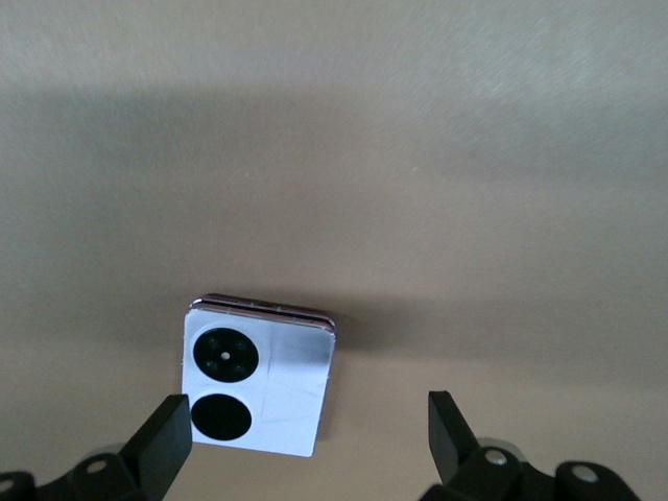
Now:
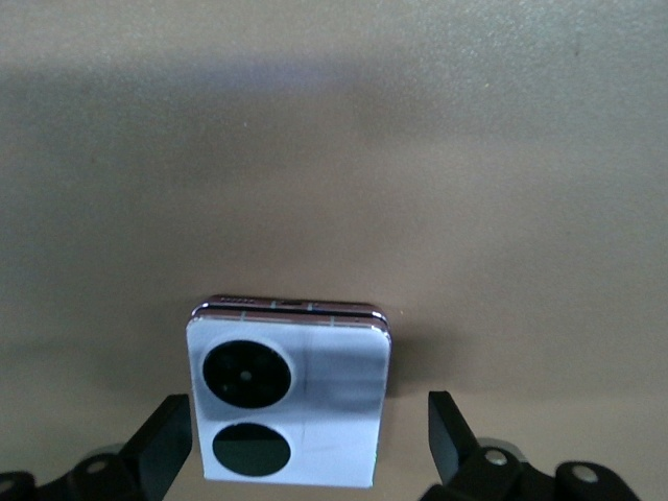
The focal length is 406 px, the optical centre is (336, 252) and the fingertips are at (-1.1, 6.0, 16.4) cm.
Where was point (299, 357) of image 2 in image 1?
[267, 346]
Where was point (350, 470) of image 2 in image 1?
[296, 440]
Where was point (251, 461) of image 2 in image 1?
[220, 427]
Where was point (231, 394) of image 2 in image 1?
[212, 369]
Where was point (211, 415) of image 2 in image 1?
[194, 385]
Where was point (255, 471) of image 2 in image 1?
[222, 435]
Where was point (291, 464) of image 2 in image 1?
[251, 432]
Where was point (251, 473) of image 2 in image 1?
[219, 437]
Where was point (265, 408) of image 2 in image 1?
[236, 383]
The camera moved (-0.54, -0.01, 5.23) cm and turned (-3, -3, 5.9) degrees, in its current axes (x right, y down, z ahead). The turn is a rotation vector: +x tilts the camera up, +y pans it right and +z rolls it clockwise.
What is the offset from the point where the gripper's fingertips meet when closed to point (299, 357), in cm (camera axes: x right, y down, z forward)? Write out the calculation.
Same point in image 1: (267, 346)
Lens distortion: small
Without the rotation = (267, 346) rotated by (3, 3, -5.9) degrees = (298, 329)
Disparity in y = 329 - 357 = -28 px
Pixels from centre = 329 - 252 = 77 px
Depth = (focal length * move down - pixels from centre * move ahead) / disparity = (406 * (-0.01) - 77 * 5.23) / (-28) = (-4.06 - 402.71) / (-28) = -406.77 / (-28) = 14.5 cm
Right of the camera = (x - centre x) * depth / focal length = (299 - 336) * 14.5 / 406 = -1.3 cm
Down from the camera = (y - centre y) * depth / focal length = (357 - 252) * 14.5 / 406 = 3.8 cm
Offset = (right, down, depth) - fingertips = (-1.3, 3.8, 14.5) - (-1.1, 6.0, 16.4) = (-0.2, -2.2, -1.9) cm
Between the fingers? no
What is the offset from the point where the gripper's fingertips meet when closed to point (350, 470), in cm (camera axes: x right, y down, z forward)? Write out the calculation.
Same point in image 1: (296, 440)
Lens distortion: small
Without the rotation = (296, 440) rotated by (3, 3, -5.9) degrees = (336, 416)
Disparity in y = 416 - 470 = -54 px
Pixels from centre = 416 - 252 = 164 px
Depth = (focal length * move down - pixels from centre * move ahead) / disparity = (406 * (-0.01) - 164 * 5.23) / (-54) = (-4.06 - 857.72) / (-54) = -861.78 / (-54) = 16.0 cm
Right of the camera = (x - centre x) * depth / focal length = (350 - 336) * 16.0 / 406 = 0.6 cm
Down from the camera = (y - centre y) * depth / focal length = (470 - 252) * 16.0 / 406 = 8.6 cm
Offset = (right, down, depth) - fingertips = (0.6, 8.6, 16.0) - (-1.1, 6.0, 16.4) = (1.7, 2.6, -0.4) cm
Between the fingers? no
